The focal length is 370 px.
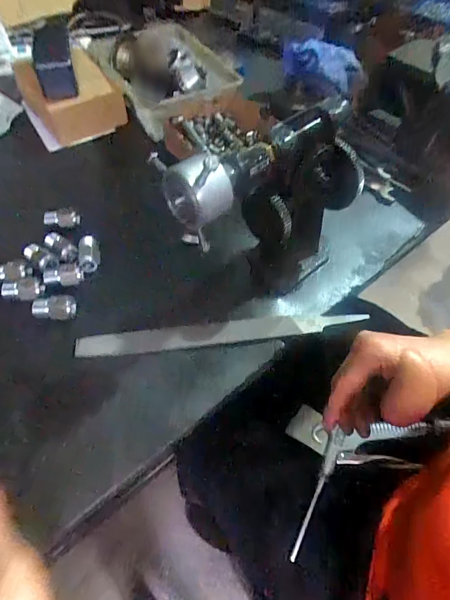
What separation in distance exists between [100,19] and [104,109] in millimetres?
496

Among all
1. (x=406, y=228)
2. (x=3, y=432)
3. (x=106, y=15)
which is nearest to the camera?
(x=3, y=432)

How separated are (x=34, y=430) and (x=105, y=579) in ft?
1.82

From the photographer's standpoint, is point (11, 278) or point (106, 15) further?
point (106, 15)

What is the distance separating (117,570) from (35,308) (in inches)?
24.26

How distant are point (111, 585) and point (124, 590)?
25 millimetres

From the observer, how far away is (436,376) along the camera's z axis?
0.973 feet

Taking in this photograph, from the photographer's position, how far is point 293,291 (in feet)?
1.42

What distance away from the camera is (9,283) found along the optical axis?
15.83 inches

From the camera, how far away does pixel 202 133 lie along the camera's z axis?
559 mm

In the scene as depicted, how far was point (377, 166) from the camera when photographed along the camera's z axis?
553 millimetres

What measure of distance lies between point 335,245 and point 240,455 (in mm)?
300

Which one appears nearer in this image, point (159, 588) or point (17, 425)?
point (17, 425)

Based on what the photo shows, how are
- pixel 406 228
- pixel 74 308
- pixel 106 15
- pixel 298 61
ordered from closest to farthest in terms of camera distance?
pixel 74 308
pixel 406 228
pixel 298 61
pixel 106 15

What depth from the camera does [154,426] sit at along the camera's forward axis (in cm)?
34.2

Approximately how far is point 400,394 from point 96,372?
0.27 m

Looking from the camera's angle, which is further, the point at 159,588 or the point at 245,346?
the point at 159,588

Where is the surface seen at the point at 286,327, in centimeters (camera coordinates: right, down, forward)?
(6.6, 2.9, 39.6)

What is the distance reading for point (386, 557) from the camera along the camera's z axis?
1.139ft

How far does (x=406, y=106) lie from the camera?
22.65 inches

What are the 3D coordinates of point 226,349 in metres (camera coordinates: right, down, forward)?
(0.002, 0.051, 0.385)

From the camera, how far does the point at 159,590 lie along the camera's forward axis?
2.364ft

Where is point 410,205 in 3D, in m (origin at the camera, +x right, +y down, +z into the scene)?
(0.266, -0.134, 0.535)
